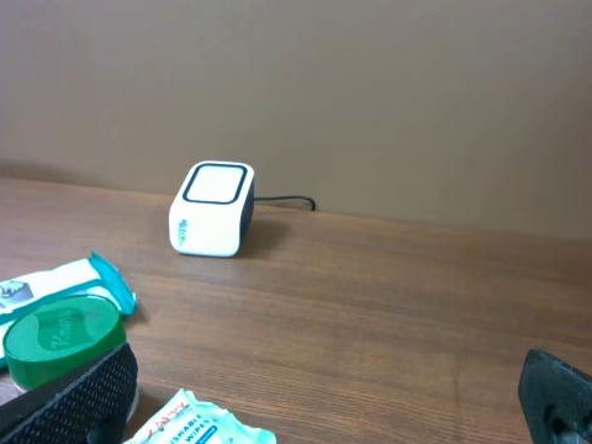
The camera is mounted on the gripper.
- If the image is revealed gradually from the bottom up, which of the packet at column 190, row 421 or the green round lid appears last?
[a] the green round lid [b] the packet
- a
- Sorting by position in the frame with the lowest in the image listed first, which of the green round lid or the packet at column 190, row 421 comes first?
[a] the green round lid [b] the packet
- b
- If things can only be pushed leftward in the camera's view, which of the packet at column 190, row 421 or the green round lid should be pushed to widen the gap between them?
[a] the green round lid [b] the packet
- a
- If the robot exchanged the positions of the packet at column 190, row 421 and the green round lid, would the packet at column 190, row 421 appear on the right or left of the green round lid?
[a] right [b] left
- b
